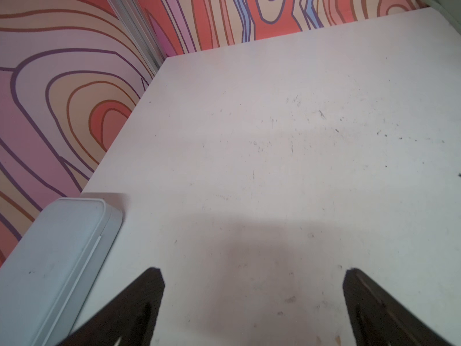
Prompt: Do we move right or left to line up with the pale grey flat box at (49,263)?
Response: Left

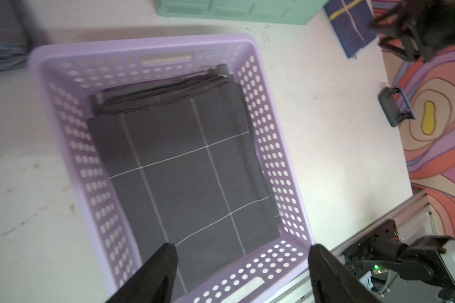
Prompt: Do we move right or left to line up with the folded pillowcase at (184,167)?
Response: Left

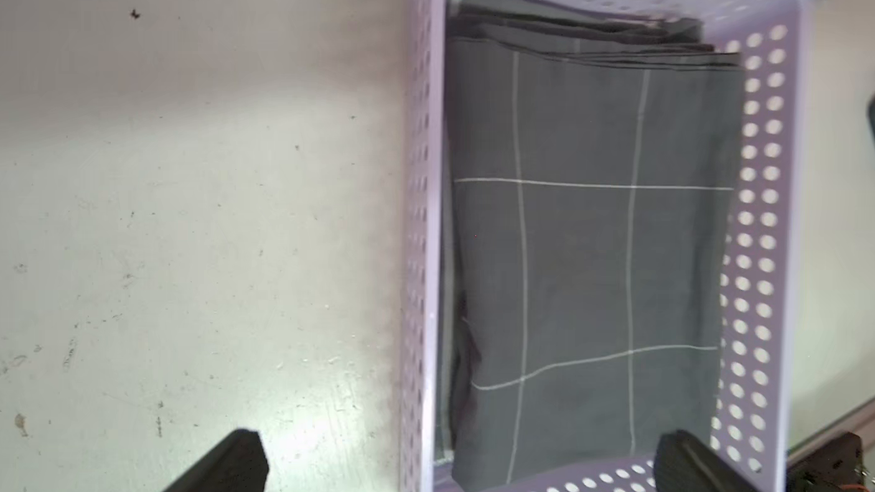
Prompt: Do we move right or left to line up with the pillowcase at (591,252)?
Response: Right

